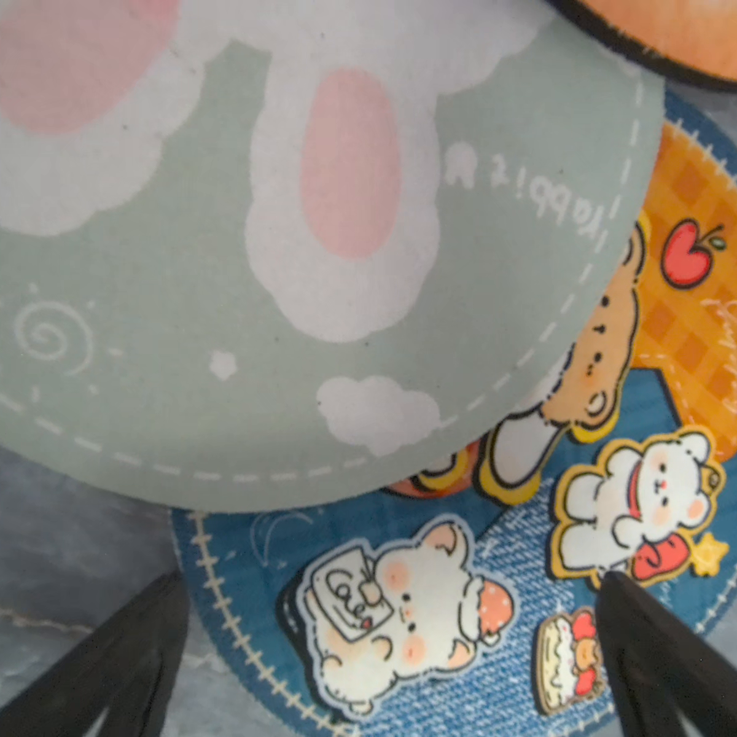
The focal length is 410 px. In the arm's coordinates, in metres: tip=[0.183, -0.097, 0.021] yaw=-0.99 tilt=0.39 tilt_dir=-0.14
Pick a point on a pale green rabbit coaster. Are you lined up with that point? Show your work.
Pale green rabbit coaster: at (167, 287)
Where the gripper would land: (366, 568)
Gap right in the image ≈ -0.041 m
Gap up in the image ≈ 0.067 m
Image right, in the arm's axes = (cos(yaw), sin(yaw)) = (cos(-0.99), sin(-0.99)) = (0.549, -0.836)
Image up, in the arm's axes = (-sin(yaw), cos(yaw)) = (0.836, 0.549)
Move = gap right · image right + gap up · image up = -0.041 · (0.549, -0.836) + 0.067 · (0.836, 0.549) = (0.034, 0.071) m
Goal = tip + move = (0.183, -0.097) + (0.034, 0.071) = (0.217, -0.026) m
Distance to move = √(0.034² + 0.071²) = 0.079 m
Lined up (within 0.02 m)? 0.079 ≥ 0.02, so no
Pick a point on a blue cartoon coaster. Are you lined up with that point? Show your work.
Blue cartoon coaster: at (486, 606)
Where the gripper would land: (366, 568)
Gap right in the image ≈ 0.034 m
Gap up in the image ≈ -0.016 m
Image right, in the arm's axes = (cos(yaw), sin(yaw)) = (cos(-0.99), sin(-0.99)) = (0.549, -0.836)
Image up, in the arm's axes = (-sin(yaw), cos(yaw)) = (0.836, 0.549)
Move = gap right · image right + gap up · image up = 0.034 · (0.549, -0.836) + (-0.016) · (0.836, 0.549) = (0.005, -0.037) m
Goal = tip + move = (0.183, -0.097) + (0.005, -0.037) = (0.188, -0.134) m
Distance to move = √(0.005² + (-0.037)²) = 0.037 m
Lined up (within 0.02 m)? 0.037 ≥ 0.02, so no
